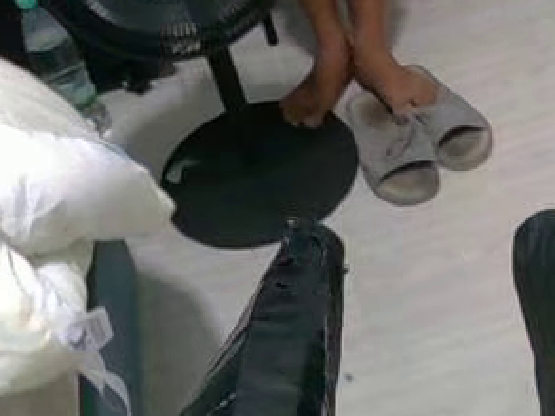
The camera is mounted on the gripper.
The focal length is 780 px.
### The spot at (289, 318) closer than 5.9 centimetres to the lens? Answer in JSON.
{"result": false}

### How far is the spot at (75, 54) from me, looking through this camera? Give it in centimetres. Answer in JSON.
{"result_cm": 133.4}

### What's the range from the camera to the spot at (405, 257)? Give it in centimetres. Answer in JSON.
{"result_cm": 108.9}

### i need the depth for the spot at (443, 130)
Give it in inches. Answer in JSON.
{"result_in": 46.8}

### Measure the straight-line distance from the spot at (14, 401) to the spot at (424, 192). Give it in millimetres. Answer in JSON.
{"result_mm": 699}

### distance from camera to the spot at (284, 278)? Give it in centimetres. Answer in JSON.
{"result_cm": 8.9}

